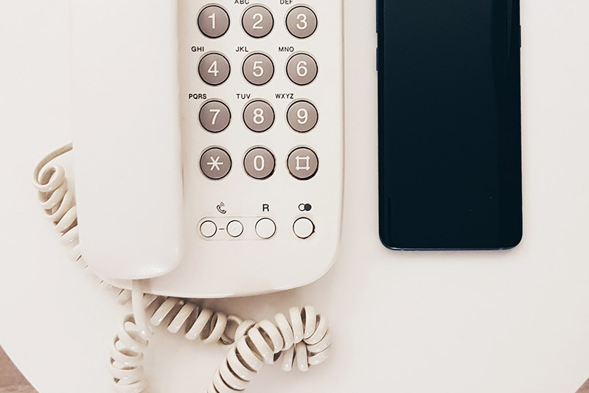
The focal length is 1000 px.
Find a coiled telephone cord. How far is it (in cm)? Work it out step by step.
Location: (192, 323)
Edge pixels: (33, 173), (244, 388)
Apparent size = sqrt((244 - 33)^2 + (388 - 173)^2) = 301 px
Actual size ≈ 14.5 cm
Distance from the camera = focal length * actual size / apparent size = 1000 * 14.5 / 301 = 48.2 cm
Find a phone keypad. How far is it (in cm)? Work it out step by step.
Location: (259, 107)
Edge pixels: (259, 5), (259, 238)
Apparent size = 238 - 5 = 233 px
Actual size ≈ 10.9 cm
Distance from the camera = focal length * actual size / apparent size = 1000 * 10.9 / 233 = 46.8 cm
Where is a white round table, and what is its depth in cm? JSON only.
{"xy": [381, 303], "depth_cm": 50.3}
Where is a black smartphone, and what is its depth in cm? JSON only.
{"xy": [449, 98], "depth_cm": 50.9}
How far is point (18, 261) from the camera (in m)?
0.504
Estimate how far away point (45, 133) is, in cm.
50.9
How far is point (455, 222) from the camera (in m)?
0.507
